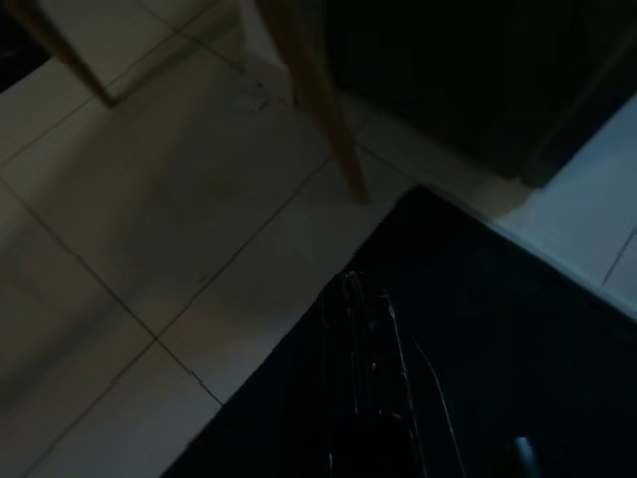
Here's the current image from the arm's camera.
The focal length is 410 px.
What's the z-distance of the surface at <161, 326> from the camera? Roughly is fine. About 75 cm.
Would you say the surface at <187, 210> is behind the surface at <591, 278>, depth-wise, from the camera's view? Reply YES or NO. YES.
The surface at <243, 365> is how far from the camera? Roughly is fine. About 71 cm.
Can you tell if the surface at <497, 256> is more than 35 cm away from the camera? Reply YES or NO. YES.
